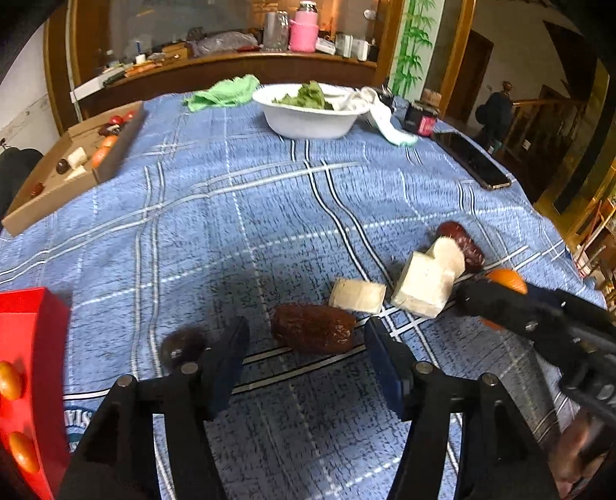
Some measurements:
further back: the spot at pixel (268, 297) or the spot at pixel (328, 450) = The spot at pixel (268, 297).
depth order the spot at pixel (501, 262) vs the small dark round fruit at (181, 346) - farther = The spot at pixel (501, 262).
estimated depth of the wrinkled brown date at (314, 334) = 11.1 centimetres.
